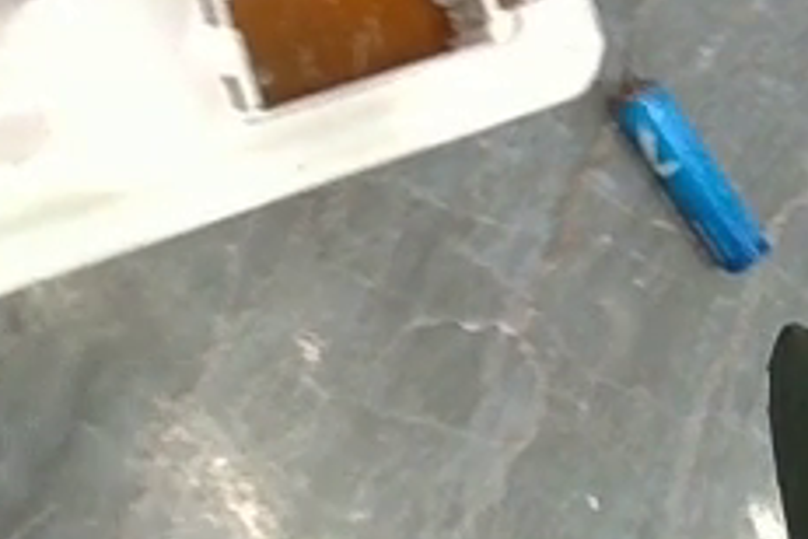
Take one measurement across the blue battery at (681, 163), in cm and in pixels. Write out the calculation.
Actual span ≈ 4.4 cm
Opposite edges: (630, 89), (751, 264)
Span in pixels = √((751 - 630)² + (264 - 89)²) = 213 px
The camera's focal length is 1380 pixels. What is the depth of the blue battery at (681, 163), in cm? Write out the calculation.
Distance = focal length × actual span / span in pixels = 1380 × 4.4 / 213 = 28.5 cm
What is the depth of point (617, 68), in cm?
27.3
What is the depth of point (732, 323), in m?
0.282
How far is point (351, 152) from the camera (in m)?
0.220
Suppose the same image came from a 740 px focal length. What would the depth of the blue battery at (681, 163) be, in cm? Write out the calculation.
Distance = focal length × actual span / span in pixels = 740 × 4.4 / 213 = 15.3 cm
